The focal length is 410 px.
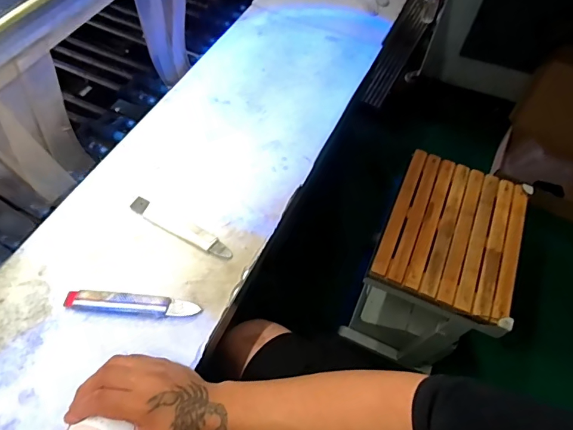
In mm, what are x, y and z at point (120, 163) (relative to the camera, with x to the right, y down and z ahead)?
(-263, -82, 653)

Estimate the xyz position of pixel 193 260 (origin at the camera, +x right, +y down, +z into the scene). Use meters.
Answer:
(-0.127, 0.062, 0.560)

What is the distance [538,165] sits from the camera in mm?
1636

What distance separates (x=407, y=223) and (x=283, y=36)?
473mm

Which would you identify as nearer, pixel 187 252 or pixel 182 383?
pixel 182 383

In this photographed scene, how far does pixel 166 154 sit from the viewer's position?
2.179ft

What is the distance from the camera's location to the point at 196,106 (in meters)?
0.721

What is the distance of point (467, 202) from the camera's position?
0.941 meters

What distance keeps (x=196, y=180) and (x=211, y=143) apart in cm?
8.1

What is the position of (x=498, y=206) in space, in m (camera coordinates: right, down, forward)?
(0.486, -0.020, 0.941)

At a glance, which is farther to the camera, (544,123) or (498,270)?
(544,123)

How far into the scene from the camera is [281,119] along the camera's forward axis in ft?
2.342

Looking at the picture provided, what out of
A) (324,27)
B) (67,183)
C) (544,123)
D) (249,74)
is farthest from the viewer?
(544,123)

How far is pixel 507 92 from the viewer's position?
63.35 inches

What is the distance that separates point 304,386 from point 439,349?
2.722 ft

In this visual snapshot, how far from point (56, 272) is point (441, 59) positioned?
5.434 ft

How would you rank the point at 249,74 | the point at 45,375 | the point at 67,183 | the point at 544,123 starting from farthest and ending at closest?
the point at 544,123 > the point at 249,74 > the point at 67,183 > the point at 45,375

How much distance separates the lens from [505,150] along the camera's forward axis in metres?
1.637

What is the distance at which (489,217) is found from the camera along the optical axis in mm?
926

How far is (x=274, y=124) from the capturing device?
705 mm

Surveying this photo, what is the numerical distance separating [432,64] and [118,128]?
1450 mm

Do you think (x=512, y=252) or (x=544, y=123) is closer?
(x=512, y=252)

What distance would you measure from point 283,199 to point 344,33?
430 millimetres
